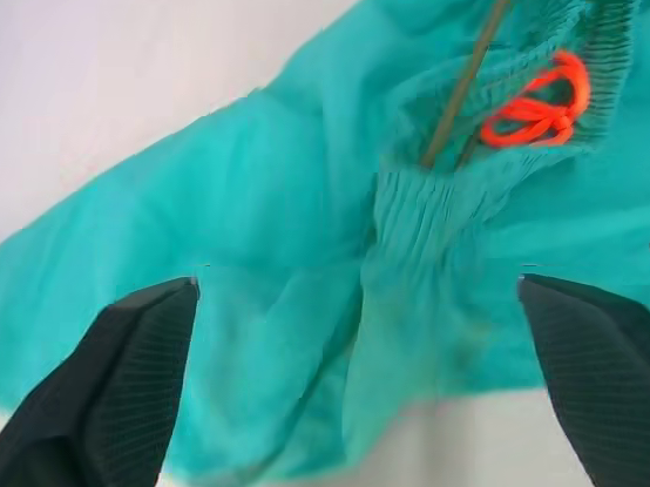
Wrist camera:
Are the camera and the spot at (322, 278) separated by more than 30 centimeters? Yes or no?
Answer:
no
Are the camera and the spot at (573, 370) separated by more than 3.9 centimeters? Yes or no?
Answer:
yes
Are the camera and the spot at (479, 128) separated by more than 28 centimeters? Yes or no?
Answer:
no
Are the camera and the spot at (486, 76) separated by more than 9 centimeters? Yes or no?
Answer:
yes
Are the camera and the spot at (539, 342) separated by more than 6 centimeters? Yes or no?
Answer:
yes
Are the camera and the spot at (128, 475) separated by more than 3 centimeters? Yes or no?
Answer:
yes
